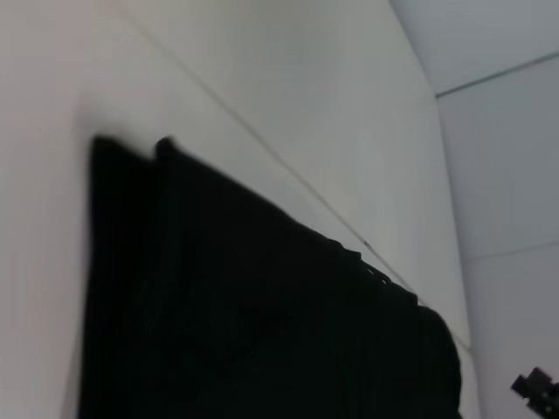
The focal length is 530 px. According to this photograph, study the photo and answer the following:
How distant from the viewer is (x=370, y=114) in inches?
28.08

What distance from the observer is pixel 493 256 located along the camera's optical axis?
970mm

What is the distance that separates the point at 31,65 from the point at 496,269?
88.7 centimetres

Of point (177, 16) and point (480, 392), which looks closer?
point (177, 16)

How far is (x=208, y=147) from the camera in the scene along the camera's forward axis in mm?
365

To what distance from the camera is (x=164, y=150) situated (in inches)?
12.35

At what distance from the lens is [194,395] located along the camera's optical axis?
0.28 metres

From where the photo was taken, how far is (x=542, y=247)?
926 millimetres

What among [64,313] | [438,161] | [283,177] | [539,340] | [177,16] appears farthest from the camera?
[438,161]

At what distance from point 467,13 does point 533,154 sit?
11.28 inches

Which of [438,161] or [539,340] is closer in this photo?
[539,340]

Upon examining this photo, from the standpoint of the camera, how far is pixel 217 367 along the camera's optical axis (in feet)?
1.01

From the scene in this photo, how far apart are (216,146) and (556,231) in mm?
763

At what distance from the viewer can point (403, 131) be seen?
84.7 centimetres

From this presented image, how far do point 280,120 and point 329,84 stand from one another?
6.21 inches

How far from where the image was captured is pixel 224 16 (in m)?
0.43

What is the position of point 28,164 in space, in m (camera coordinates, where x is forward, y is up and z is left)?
(0.240, 0.022, 0.109)

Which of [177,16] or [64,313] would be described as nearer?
[64,313]

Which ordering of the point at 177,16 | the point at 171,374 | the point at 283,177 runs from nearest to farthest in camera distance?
the point at 171,374
the point at 177,16
the point at 283,177

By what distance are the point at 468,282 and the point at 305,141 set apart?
605 mm

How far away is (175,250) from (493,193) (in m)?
0.85

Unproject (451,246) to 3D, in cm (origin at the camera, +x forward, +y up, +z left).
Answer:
(94.5, -6.0, -31.4)

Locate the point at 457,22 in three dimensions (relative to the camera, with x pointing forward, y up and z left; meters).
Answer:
(1.012, 0.359, -0.346)
